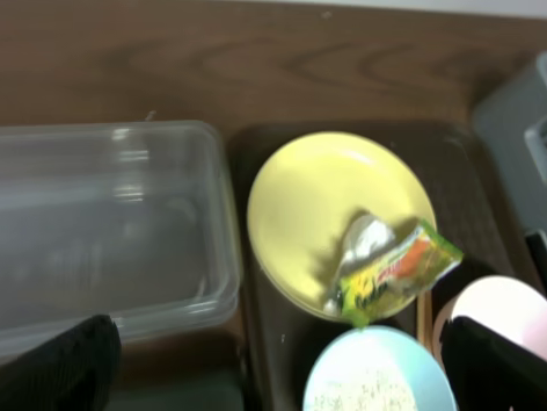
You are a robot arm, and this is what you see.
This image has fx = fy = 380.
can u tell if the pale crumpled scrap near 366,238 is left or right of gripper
Right!

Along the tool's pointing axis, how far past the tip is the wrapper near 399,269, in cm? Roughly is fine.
About 20 centimeters, forward only.

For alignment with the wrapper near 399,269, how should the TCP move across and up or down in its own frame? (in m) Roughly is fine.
Move the gripper 0.11 meters right and 0.13 meters down.

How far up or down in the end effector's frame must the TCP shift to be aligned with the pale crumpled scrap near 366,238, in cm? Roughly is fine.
Shift 10 centimeters down.

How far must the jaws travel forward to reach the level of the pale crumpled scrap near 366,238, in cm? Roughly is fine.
Approx. 22 centimeters.

